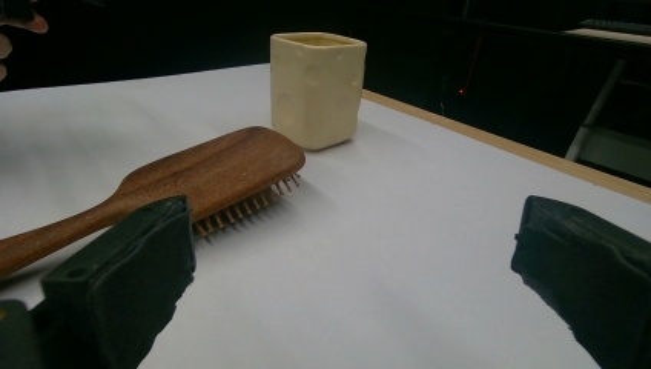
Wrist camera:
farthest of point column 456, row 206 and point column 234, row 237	point column 456, row 206
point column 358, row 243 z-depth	9.7 in
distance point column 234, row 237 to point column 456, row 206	7.6 in
